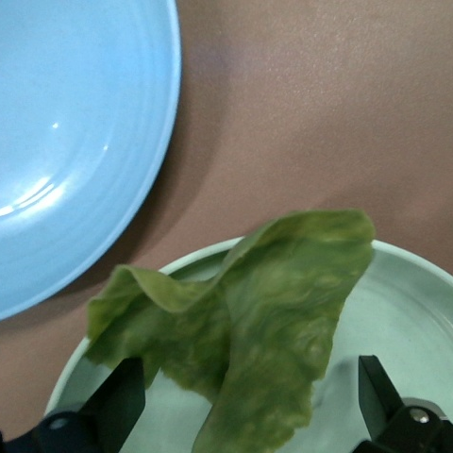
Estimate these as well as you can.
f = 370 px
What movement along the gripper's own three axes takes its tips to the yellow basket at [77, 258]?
Not in view
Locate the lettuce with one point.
[245, 321]
